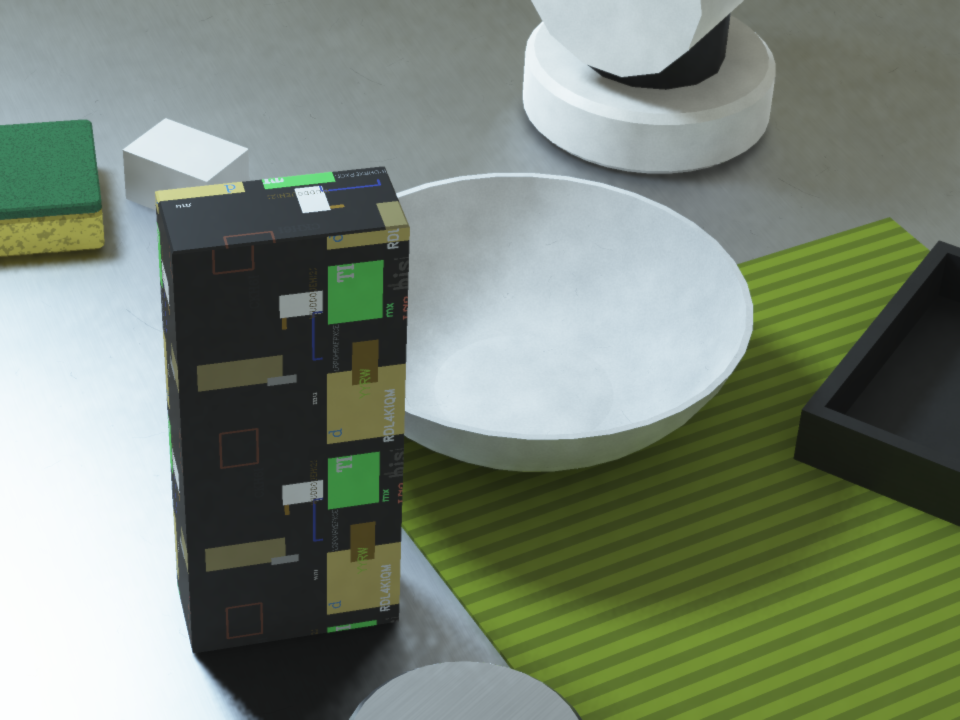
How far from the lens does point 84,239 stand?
1045 millimetres

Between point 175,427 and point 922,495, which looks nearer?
point 175,427

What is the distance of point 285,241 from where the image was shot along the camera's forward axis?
0.74 metres

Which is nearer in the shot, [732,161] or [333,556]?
[333,556]

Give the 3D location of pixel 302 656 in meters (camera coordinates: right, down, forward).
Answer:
(-0.067, 0.112, 0.851)

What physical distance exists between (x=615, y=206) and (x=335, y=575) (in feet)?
0.82

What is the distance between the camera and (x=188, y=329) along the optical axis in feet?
2.48

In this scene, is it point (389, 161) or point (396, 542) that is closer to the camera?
point (396, 542)

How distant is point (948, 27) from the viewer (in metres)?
1.25

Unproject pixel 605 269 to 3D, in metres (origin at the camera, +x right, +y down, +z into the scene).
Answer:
(0.056, -0.041, 1.012)

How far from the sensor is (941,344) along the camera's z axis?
3.324 ft

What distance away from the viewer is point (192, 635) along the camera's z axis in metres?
0.84

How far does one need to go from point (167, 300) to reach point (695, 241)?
29.7cm

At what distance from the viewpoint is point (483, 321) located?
3.307 feet

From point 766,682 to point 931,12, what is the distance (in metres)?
0.54

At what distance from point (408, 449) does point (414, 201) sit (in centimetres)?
12.1

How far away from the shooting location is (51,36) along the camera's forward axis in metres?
1.20
